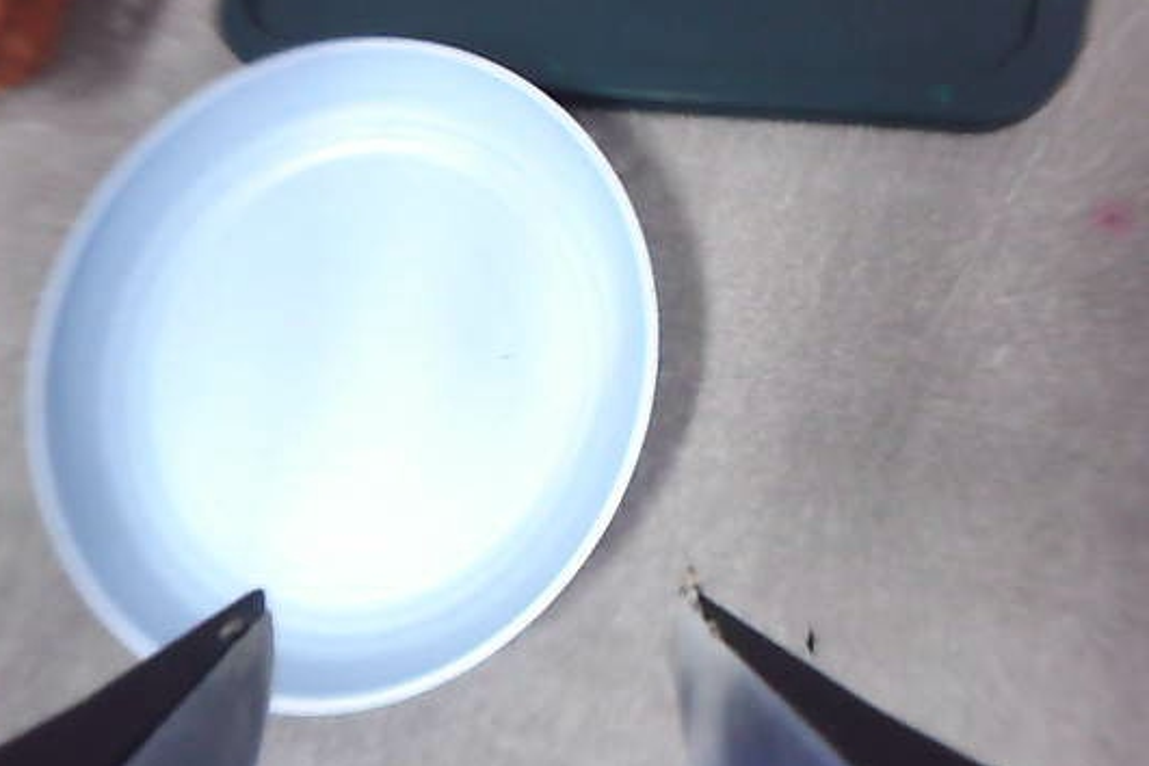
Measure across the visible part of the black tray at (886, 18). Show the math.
Physical span ≈ 26.4 cm
Edges: (223, 20), (1083, 20)
Span in the image = 1083 - 223 = 860 px
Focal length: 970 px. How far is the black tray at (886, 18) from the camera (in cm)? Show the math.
Depth = focal length * physical span / span in the image = 970 * 26.4 / 860 = 29.8 cm
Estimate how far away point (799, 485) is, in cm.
26.5
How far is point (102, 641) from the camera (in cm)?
32.2
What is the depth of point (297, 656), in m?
0.30
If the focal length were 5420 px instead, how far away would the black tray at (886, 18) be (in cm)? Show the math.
Depth = focal length * physical span / span in the image = 5420 * 26.4 / 860 = 166.4 cm
